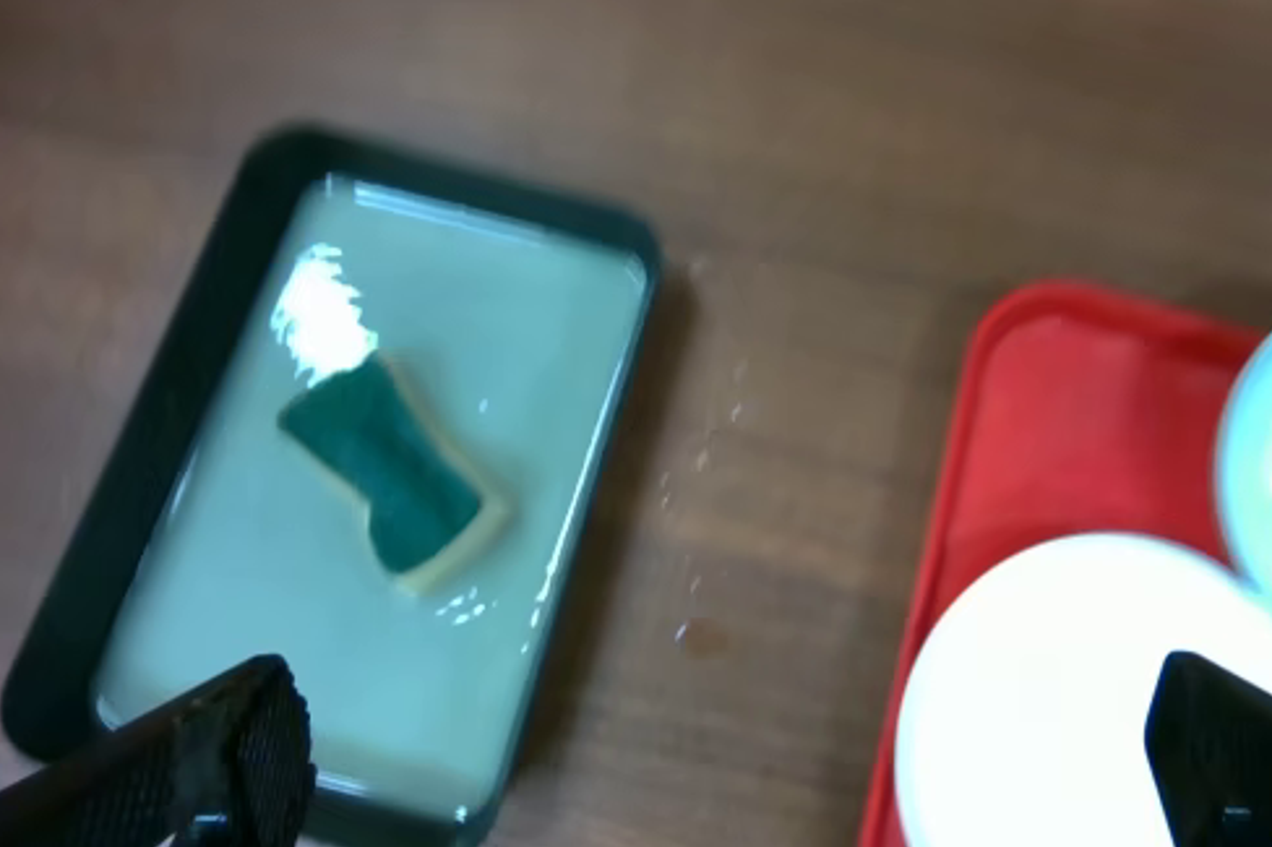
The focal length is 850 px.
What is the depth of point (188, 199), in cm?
39.5
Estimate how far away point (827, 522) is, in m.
0.375
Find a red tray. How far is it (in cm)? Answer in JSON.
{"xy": [1101, 371], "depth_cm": 39.6}
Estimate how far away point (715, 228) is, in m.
0.406
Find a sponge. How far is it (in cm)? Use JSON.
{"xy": [353, 420], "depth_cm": 34.2}
